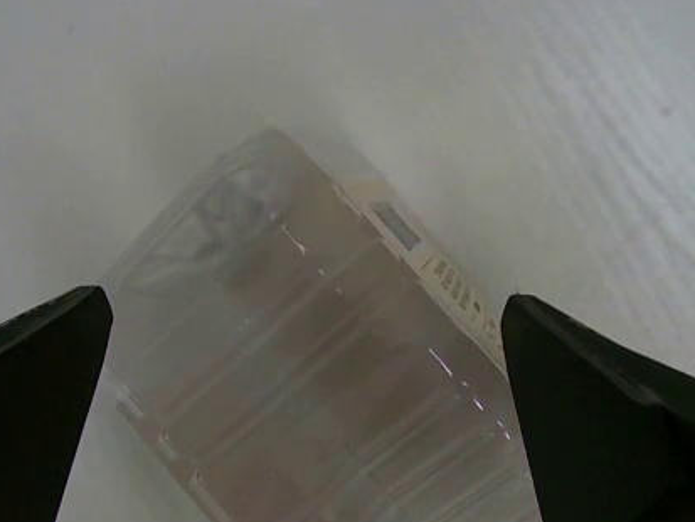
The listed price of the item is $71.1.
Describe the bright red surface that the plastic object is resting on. The surface is not red; it's whitish-grey.
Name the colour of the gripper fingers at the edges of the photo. Black
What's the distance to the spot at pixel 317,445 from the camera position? 8.9 inches.
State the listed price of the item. $71.1
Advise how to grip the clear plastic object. Grip it gently by its sides so the thin-looking plastic isn't crushed.
